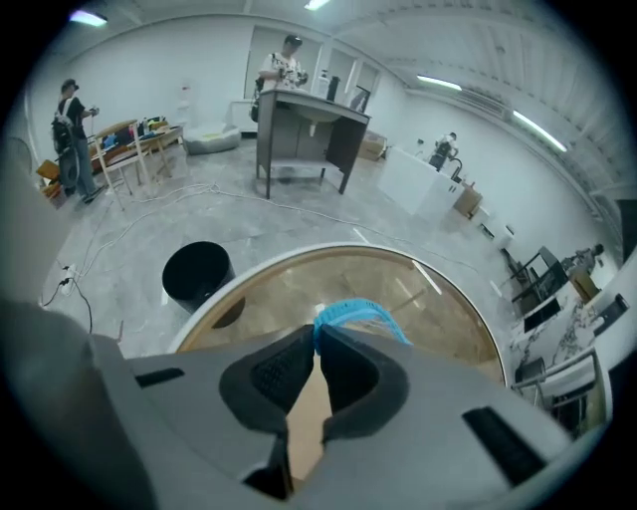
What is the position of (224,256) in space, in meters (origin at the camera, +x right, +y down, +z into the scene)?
(-0.295, 0.011, 0.437)

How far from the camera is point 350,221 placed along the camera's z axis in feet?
3.689

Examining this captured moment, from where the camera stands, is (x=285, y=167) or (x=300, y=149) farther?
(x=285, y=167)

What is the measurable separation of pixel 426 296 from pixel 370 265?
172 mm

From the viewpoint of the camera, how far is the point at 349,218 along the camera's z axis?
115.0 centimetres

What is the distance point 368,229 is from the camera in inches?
43.76

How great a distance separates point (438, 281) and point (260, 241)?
0.795 meters

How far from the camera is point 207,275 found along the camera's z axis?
51.2cm

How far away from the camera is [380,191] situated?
1778 millimetres

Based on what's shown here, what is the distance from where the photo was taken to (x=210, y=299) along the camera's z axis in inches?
5.96

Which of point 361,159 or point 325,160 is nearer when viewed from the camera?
point 325,160

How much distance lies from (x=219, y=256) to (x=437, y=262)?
1.468 meters

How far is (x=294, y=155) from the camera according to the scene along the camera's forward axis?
1.305 meters

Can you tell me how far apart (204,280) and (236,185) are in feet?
3.179

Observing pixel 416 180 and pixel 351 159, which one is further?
pixel 416 180

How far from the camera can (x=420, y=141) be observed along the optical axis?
3352mm

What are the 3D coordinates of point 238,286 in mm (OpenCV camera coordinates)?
(-98, 42, 173)

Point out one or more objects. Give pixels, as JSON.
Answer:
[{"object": "straw", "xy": [355, 318]}]
